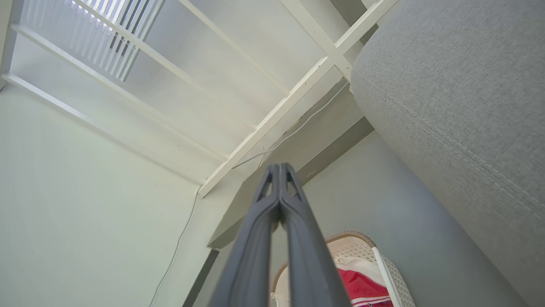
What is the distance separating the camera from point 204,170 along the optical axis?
101.9 centimetres

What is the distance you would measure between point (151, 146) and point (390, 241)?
93.9 cm

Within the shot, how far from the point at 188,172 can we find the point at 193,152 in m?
0.106

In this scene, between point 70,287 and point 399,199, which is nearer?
point 399,199

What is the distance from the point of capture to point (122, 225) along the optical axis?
2.766 feet

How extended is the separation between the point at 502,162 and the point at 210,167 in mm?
1015

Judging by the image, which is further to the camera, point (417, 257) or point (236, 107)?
point (236, 107)

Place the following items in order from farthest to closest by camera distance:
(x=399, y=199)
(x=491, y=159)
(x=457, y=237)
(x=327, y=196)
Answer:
(x=327, y=196)
(x=399, y=199)
(x=457, y=237)
(x=491, y=159)

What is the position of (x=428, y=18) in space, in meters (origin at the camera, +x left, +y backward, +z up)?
(-0.198, -0.253, 0.172)

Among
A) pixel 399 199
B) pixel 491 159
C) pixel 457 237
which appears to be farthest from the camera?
pixel 399 199

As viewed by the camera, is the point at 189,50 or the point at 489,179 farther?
the point at 189,50

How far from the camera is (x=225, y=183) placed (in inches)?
42.35

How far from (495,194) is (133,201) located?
1055 millimetres

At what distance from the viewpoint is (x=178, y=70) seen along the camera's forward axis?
688 mm

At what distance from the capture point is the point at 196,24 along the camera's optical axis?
815 mm

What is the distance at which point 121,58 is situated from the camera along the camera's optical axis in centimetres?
82.8

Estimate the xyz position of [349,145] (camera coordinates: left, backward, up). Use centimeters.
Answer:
(-26.6, -71.4, 2.8)

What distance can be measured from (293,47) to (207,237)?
975 millimetres

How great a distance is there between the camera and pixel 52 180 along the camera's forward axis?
0.730 m

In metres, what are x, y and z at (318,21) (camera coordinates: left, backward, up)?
(-0.189, -0.834, 0.535)

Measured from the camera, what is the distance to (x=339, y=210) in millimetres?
620

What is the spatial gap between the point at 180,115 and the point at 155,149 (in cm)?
20.1

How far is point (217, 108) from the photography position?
994mm
